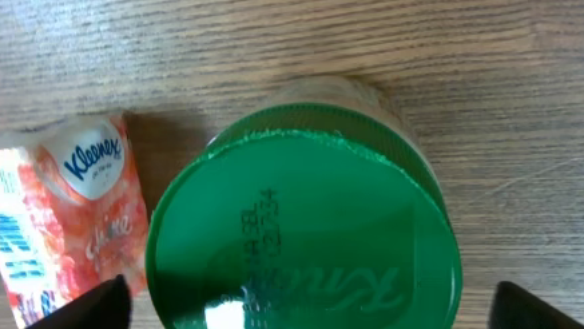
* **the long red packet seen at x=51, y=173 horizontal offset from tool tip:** Left: 7.7cm.
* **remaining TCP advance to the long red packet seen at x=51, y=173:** 4.0cm.
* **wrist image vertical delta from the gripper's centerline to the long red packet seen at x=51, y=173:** Up: 1.0cm.
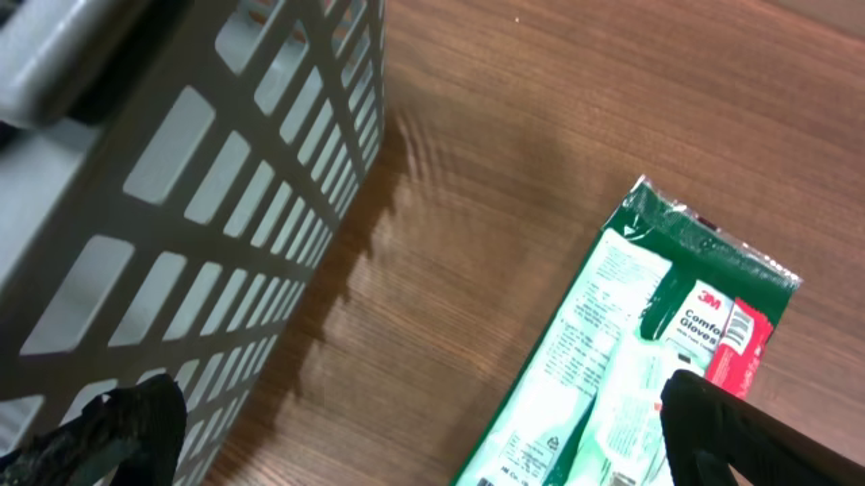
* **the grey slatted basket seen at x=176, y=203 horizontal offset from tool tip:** Left: 7.2cm.
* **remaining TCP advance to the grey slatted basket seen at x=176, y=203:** 4.5cm.
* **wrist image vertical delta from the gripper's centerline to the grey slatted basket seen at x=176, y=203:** Up: 2.8cm.
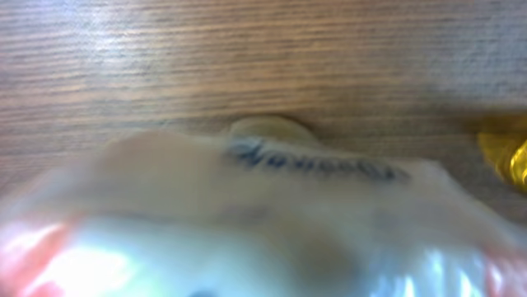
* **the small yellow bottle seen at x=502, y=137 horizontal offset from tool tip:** Right: 12.2cm.
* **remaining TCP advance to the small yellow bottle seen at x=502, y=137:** 5.3cm.
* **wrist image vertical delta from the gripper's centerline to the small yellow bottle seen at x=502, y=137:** Up: 1.8cm.
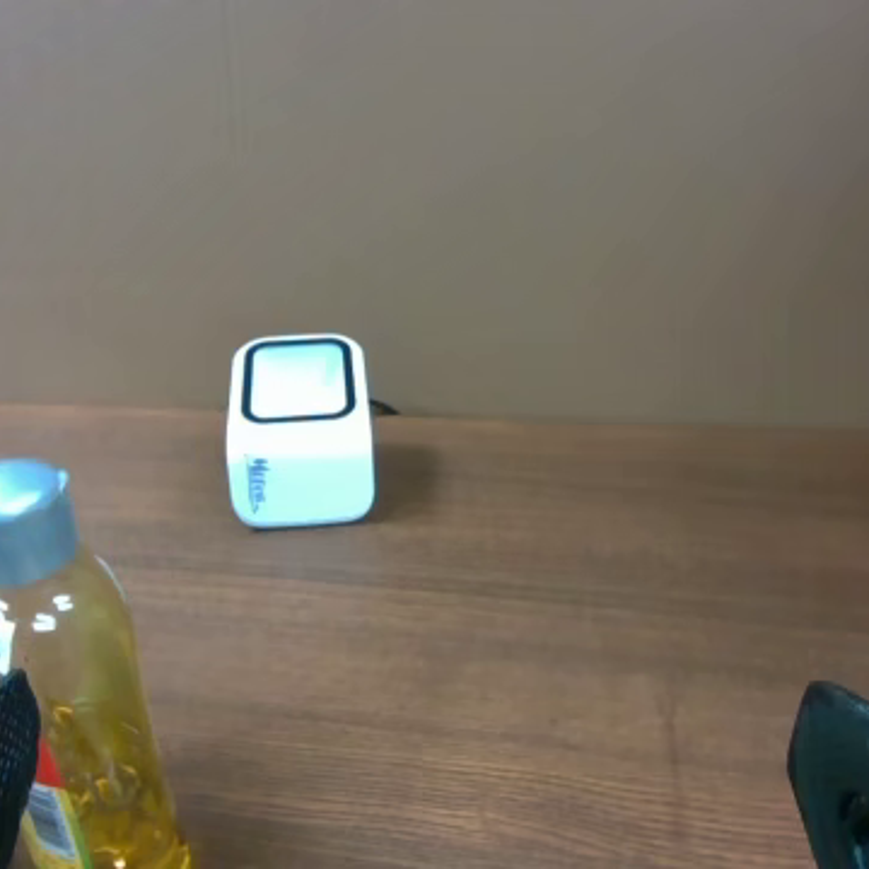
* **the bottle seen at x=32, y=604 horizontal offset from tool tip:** Left: 10.2cm.
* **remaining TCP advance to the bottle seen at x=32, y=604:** 9.7cm.
